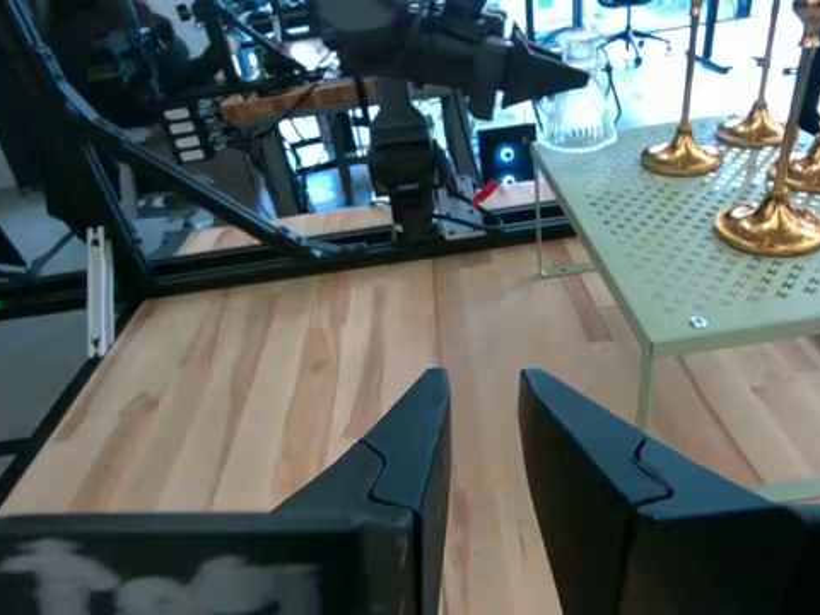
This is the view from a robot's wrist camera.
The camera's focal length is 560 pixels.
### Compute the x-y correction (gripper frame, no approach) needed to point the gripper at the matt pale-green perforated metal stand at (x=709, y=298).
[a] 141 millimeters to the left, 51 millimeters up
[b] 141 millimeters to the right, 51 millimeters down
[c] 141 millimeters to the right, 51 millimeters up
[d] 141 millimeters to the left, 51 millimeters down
b

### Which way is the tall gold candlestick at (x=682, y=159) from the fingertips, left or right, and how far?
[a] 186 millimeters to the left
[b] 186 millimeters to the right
b

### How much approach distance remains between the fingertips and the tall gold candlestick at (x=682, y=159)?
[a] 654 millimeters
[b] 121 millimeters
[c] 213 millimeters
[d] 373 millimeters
d

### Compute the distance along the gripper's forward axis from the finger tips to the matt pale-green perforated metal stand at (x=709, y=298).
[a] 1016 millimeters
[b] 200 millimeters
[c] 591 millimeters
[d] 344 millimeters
b

